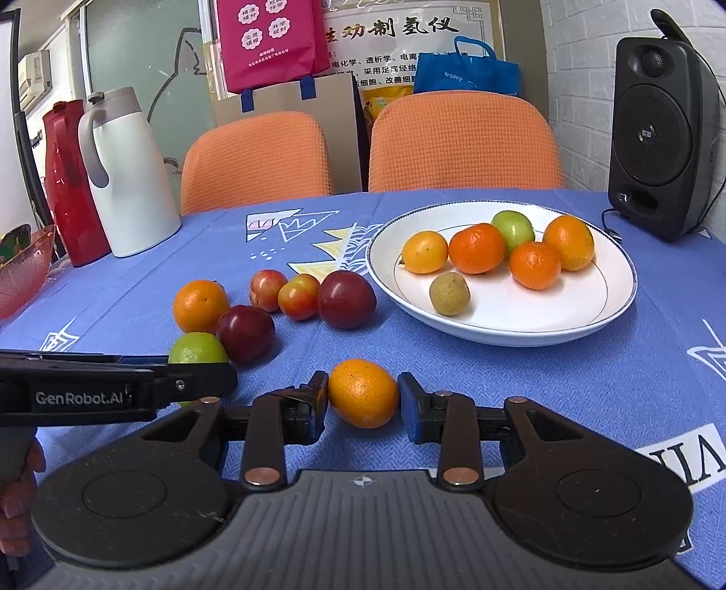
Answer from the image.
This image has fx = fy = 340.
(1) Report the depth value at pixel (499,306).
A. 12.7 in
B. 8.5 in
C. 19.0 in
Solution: B. 8.5 in
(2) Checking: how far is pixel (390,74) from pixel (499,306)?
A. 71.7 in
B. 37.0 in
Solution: B. 37.0 in
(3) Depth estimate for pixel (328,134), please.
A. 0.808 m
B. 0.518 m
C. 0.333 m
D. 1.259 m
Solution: A. 0.808 m
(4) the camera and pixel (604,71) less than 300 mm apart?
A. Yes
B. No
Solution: B. No
